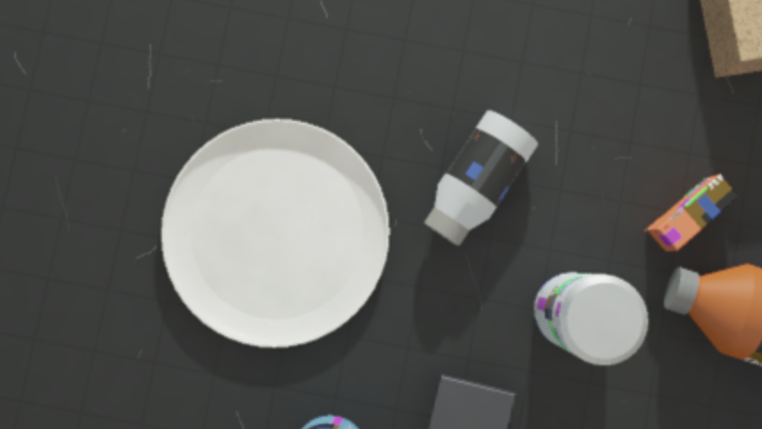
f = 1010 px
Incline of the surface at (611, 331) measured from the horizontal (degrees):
0 deg
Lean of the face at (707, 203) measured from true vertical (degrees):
89 deg
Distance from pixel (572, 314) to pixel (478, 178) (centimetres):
13.6cm
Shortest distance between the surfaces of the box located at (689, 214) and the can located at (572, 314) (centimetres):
5.4cm
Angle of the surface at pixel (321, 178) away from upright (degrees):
90 deg
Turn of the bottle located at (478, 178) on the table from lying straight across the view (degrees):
56 deg
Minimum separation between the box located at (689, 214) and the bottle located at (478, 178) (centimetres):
10.1cm
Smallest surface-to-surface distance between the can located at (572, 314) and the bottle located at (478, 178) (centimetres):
6.3cm
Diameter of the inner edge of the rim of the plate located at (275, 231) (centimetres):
16.1cm
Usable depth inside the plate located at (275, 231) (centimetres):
1.0cm
